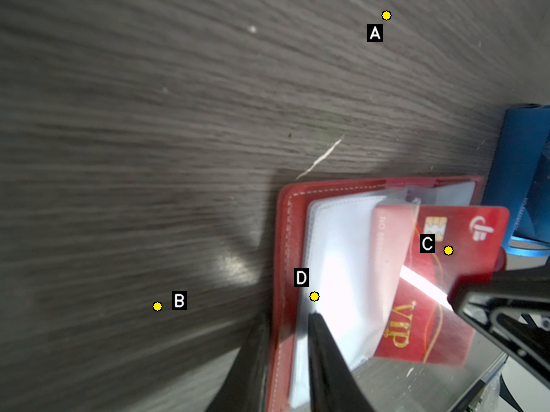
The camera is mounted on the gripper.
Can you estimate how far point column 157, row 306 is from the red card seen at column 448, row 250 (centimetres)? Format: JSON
{"result_cm": 11.2}
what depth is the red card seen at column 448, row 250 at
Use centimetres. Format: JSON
{"result_cm": 9.5}
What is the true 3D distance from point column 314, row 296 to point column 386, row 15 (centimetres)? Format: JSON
{"result_cm": 10.1}
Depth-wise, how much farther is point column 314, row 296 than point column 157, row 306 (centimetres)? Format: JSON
{"result_cm": 2.0}
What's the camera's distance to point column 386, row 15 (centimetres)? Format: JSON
{"result_cm": 7.9}
